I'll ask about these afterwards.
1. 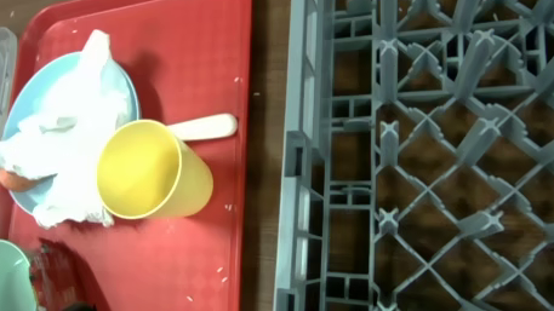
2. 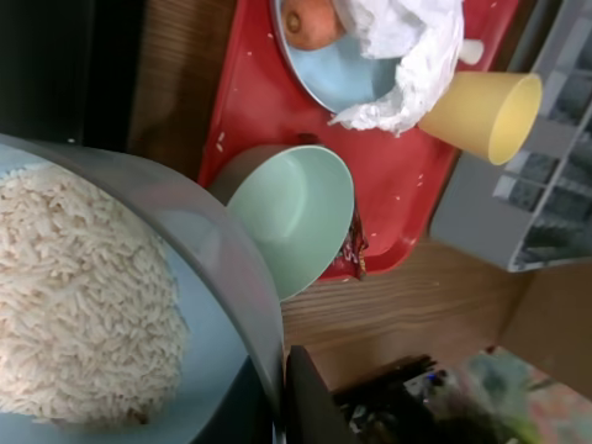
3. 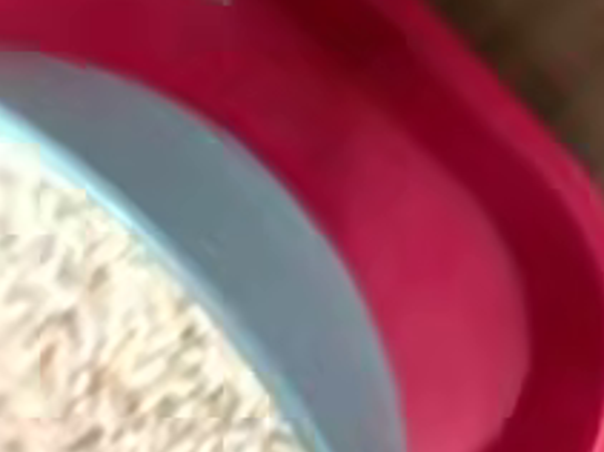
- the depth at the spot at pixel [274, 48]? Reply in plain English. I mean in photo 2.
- The camera is 0.260 meters from the spot at pixel [274, 48].
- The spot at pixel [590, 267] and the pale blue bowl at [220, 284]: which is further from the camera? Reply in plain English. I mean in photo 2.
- The spot at pixel [590, 267] is more distant.
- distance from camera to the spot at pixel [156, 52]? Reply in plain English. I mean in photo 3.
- Looks like 0.145 meters.
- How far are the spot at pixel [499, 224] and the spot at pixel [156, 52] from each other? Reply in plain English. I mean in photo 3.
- My estimate is 0.061 meters.
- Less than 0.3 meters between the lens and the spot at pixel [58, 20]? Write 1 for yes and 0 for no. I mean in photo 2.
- 1
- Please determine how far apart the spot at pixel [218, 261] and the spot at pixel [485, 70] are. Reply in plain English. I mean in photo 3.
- Roughly 0.068 meters.
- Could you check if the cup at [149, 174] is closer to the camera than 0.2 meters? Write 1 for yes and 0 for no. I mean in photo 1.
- 0
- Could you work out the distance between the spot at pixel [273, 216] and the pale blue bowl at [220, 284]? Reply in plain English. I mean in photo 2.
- approx 0.252 meters
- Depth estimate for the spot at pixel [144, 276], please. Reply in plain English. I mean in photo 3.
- 0.113 meters or so.
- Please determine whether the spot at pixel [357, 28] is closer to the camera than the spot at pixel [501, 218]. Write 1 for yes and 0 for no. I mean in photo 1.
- 0
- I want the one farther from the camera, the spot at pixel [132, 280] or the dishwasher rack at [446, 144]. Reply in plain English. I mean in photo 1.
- The spot at pixel [132, 280] is further away.
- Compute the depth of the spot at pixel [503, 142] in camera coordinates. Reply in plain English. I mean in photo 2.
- About 0.365 meters from the camera.
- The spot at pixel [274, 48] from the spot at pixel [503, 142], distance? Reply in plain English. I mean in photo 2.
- Around 0.230 meters.
